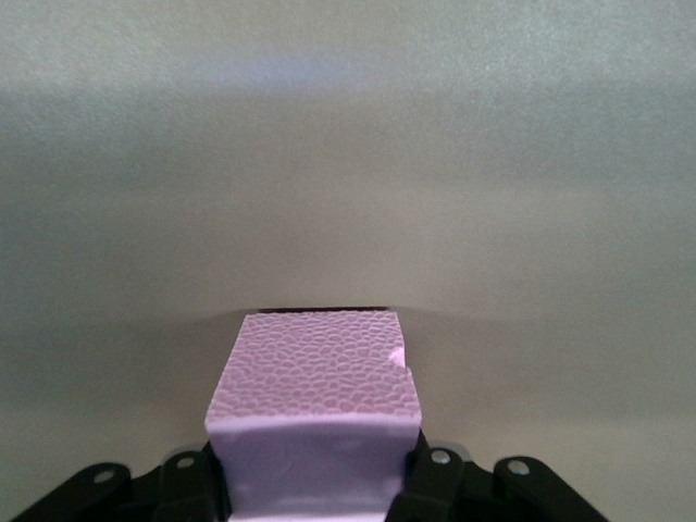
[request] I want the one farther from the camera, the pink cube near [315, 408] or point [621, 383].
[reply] point [621, 383]
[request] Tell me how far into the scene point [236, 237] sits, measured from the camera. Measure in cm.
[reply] about 16.0 cm
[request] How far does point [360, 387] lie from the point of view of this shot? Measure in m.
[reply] about 0.126 m
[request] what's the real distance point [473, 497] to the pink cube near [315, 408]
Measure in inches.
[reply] about 1.8 in
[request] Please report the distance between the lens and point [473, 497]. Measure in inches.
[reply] about 4.1 in
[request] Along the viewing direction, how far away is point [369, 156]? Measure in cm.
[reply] about 14.9 cm
